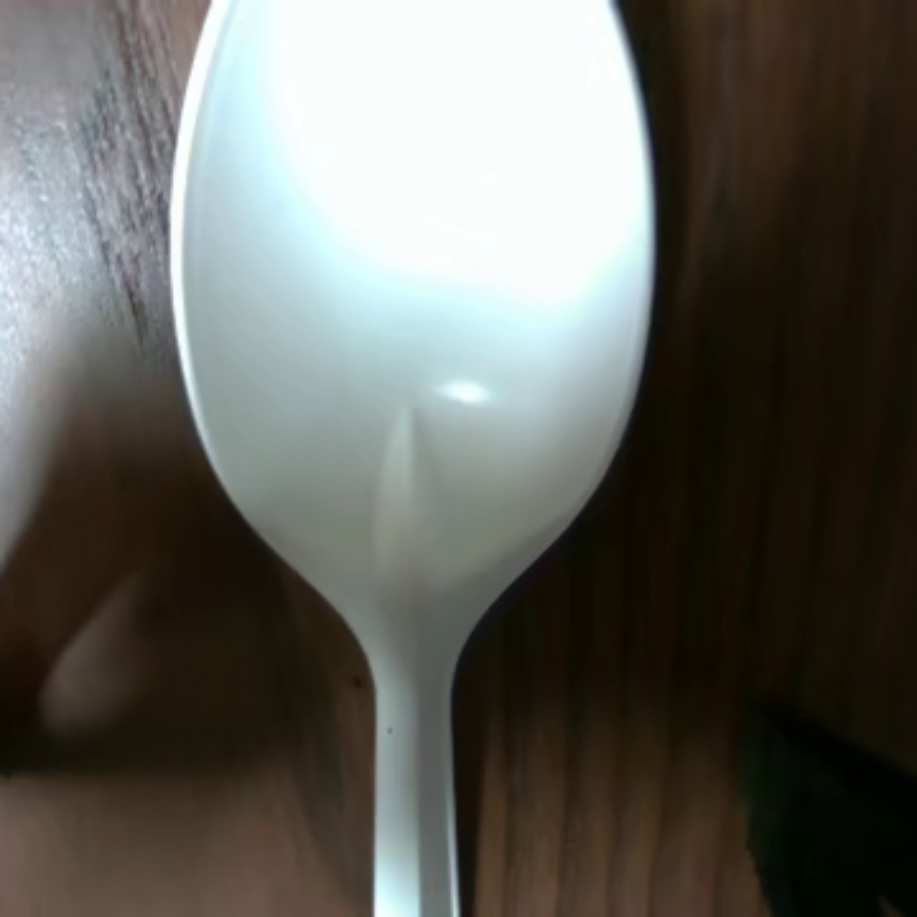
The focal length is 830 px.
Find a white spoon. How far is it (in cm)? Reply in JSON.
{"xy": [413, 189], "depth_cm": 6.5}
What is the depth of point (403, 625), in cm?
8.6
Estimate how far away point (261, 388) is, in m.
0.072
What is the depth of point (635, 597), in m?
0.087
